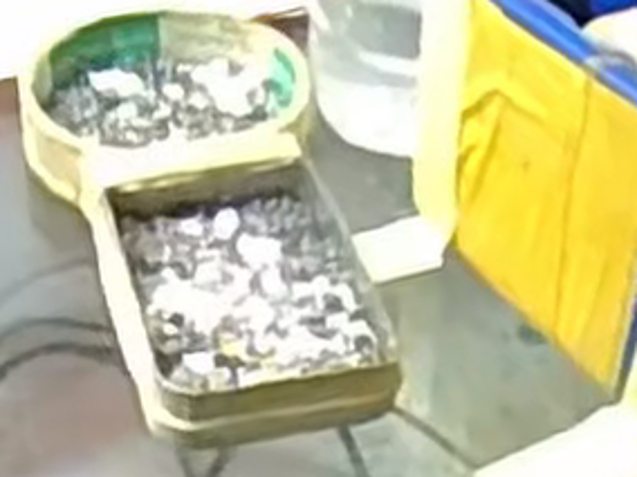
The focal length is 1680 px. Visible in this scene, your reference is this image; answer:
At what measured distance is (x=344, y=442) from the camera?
0.630m

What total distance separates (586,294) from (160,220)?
0.384 ft

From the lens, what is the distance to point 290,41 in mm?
497

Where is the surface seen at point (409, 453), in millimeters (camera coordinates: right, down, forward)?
(33, 79, 630)

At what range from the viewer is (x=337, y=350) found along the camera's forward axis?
16.12 inches

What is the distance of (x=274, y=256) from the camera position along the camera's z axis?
1.449ft

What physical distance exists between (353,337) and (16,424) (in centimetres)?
23.5

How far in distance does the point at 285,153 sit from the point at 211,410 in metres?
0.094

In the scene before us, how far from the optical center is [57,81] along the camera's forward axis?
0.504 metres

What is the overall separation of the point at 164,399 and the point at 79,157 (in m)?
0.097

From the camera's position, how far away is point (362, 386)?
396 mm

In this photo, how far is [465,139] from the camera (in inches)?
16.89

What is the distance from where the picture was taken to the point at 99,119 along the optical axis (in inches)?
19.26

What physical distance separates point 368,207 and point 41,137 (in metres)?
0.095

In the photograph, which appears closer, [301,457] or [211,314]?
[211,314]

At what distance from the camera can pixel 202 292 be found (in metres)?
0.429

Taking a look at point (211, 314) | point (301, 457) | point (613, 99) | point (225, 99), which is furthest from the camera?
point (301, 457)

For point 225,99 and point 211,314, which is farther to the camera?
point 225,99

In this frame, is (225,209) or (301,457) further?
(301,457)

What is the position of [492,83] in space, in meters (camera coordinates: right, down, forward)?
(0.042, -0.038, 0.411)

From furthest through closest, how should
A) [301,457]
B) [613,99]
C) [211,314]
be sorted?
[301,457], [211,314], [613,99]

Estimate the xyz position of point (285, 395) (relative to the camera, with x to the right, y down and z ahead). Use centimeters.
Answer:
(-0.8, 3.6, 39.2)

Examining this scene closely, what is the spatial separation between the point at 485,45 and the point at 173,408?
0.380 ft
